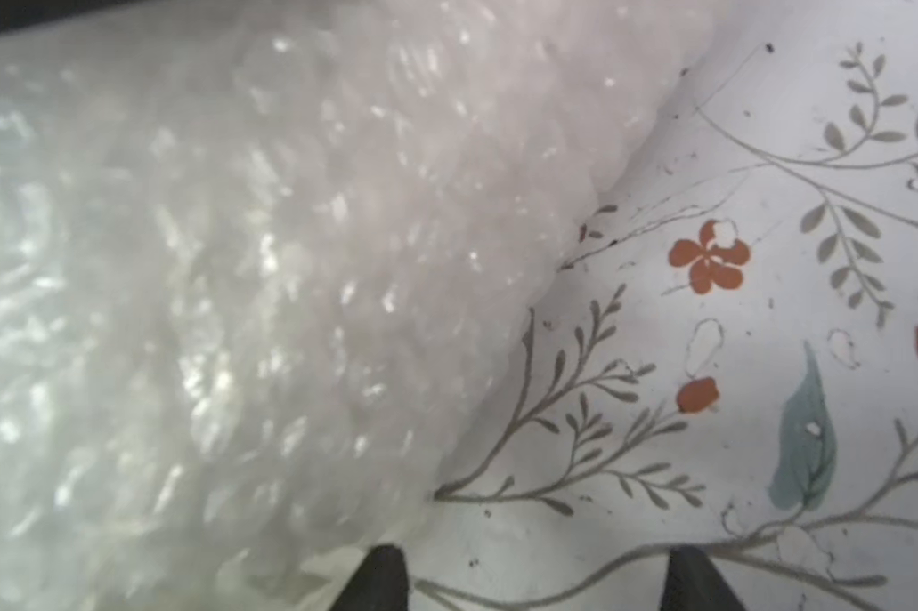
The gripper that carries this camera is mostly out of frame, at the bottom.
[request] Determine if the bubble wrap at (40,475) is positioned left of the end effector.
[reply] yes
